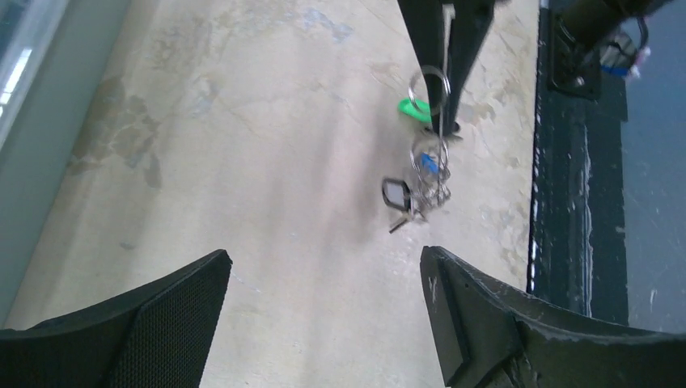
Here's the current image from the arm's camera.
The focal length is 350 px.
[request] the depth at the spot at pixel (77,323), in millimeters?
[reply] 69 mm.
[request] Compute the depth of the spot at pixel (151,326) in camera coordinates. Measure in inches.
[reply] 3.3 in.
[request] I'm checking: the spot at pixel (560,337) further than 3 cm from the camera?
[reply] Yes.
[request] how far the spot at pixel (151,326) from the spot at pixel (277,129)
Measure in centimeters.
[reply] 27.3 cm.
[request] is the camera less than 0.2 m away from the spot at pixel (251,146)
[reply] No.
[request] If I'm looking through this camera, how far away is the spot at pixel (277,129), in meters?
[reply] 0.339 m.
